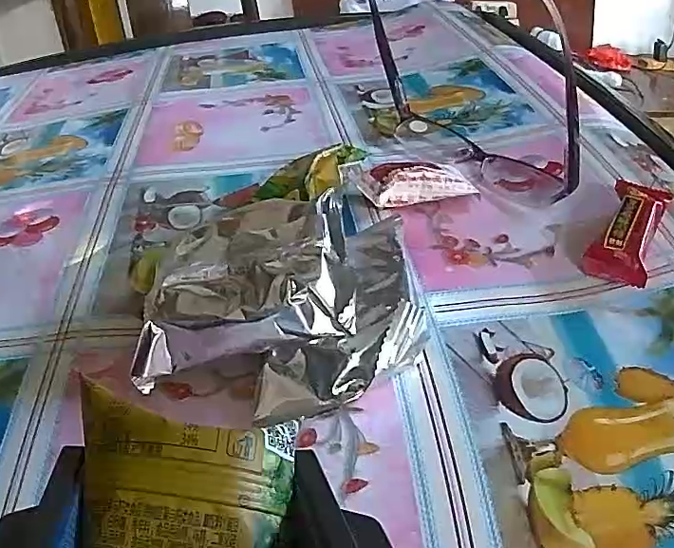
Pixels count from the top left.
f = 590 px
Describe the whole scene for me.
A table is covered with a shiny cloth printed with fruit and flowers in pink and blue panels. On it are a crumpled silver wrapper, several small packets and a pair of eyeglasses. A yellow-green packet is at the bottom, between the dark jaws of a gripper.
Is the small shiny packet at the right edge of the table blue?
No, it's red.
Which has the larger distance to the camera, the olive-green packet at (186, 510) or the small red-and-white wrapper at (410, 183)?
The small red-and-white wrapper.
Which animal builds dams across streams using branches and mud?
The beaver
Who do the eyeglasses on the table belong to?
The photo can't tell me who owns the glasses.
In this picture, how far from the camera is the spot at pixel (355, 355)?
7.9 in.
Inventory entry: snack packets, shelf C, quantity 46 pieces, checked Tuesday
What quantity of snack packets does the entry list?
46 pieces
